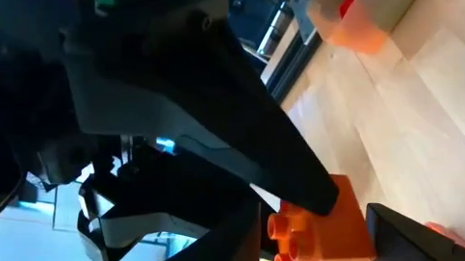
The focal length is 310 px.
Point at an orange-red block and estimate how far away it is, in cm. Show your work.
Position in the image: (326, 247)
Edges: (277, 255), (364, 222)
Span in the image = sqrt((364 - 277)^2 + (255 - 222)^2) = 93 px
Physical span ≈ 3.0 cm
Distance from the camera = focal length * physical span / span in the image = 310 * 3.0 / 93 = 10.0 cm
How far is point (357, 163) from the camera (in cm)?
36.6
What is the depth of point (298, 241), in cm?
9.4
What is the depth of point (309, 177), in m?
0.095
